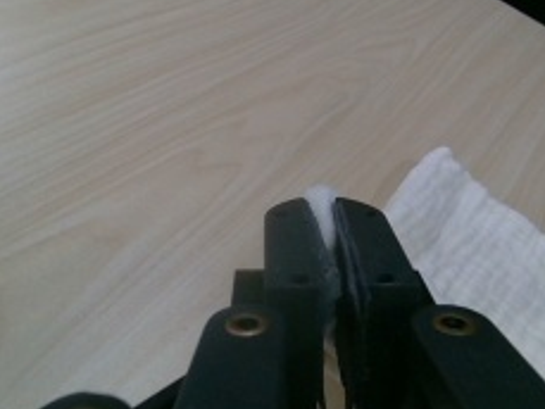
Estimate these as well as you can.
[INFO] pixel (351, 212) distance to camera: 112 millimeters
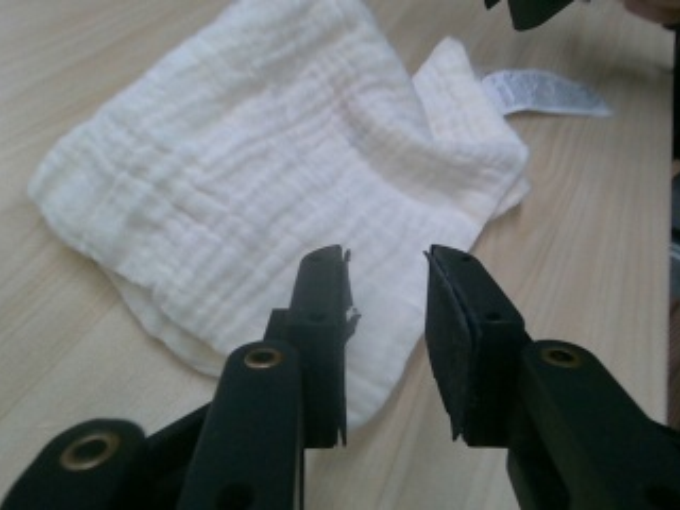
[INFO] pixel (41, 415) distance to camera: 131 millimeters
